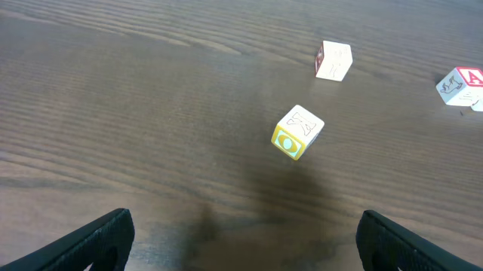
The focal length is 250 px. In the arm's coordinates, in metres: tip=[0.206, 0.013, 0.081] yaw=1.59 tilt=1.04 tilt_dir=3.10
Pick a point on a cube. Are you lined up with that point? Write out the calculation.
Cube: pixel (460, 87)
Where the gripper would land if lowered straight down: (228, 255)
Error right in the picture ~ 0.241 m
Error up in the picture ~ 0.163 m
Picture right, in the arm's axes = (cos(yaw), sin(yaw)) = (cos(1.59), sin(1.59)) = (-0.019, 1.000)
Picture up, in the arm's axes = (-sin(yaw), cos(yaw)) = (-1.000, -0.019)
Move = error right * picture right + error up * picture up = 0.241 * (-0.019, 1.000) + 0.163 * (-1.000, -0.019) = (-0.168, 0.238) m
Goal = tip + move = (0.206, 0.013) + (-0.168, 0.238) = (0.038, 0.251) m
Length of the move = sqrt((-0.168)**2 + 0.238**2) = 0.291 m
Lined up (within 0.02 m)? 0.291 >= 0.02, so no
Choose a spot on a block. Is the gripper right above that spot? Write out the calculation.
Block: pixel (299, 127)
Where the gripper would land if lowered straight down: (228, 255)
Error right in the picture ~ 0.054 m
Error up in the picture ~ 0.093 m
Picture right, in the arm's axes = (cos(yaw), sin(yaw)) = (cos(1.59), sin(1.59)) = (-0.019, 1.000)
Picture up, in the arm's axes = (-sin(yaw), cos(yaw)) = (-1.000, -0.019)
Move = error right * picture right + error up * picture up = 0.054 * (-0.019, 1.000) + 0.093 * (-1.000, -0.019) = (-0.094, 0.052) m
Goal = tip + move = (0.206, 0.013) + (-0.094, 0.052) = (0.112, 0.065) m
Length of the move = sqrt((-0.094)**2 + 0.052**2) = 0.107 m
Lined up (within 0.02 m)? 0.107 >= 0.02, so no
